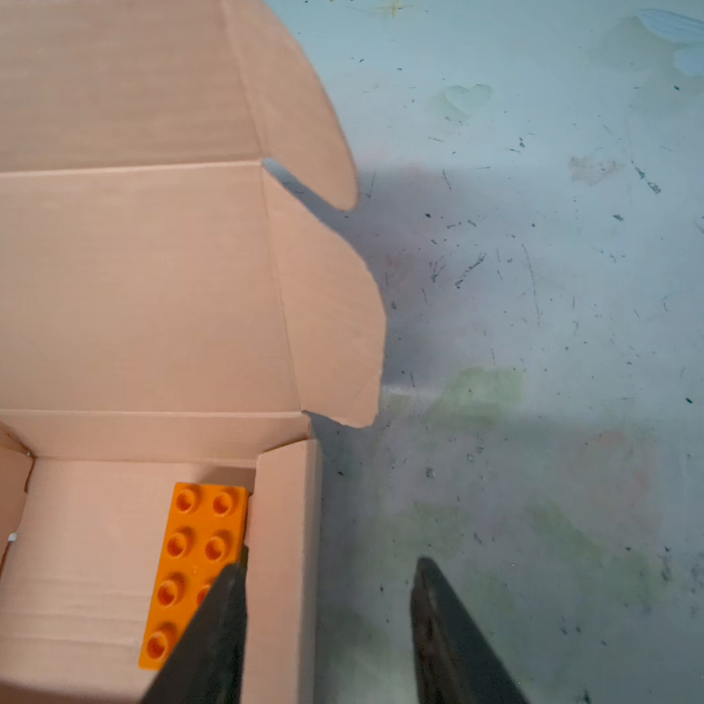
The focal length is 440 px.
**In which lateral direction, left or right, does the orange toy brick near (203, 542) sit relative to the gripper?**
left

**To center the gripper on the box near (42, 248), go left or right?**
left

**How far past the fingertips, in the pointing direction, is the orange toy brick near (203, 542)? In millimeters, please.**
roughly 65 millimeters

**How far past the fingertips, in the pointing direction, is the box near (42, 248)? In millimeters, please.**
roughly 65 millimeters

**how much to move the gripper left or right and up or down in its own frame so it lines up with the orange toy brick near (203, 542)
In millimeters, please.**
47 millimeters left; 67 millimeters down

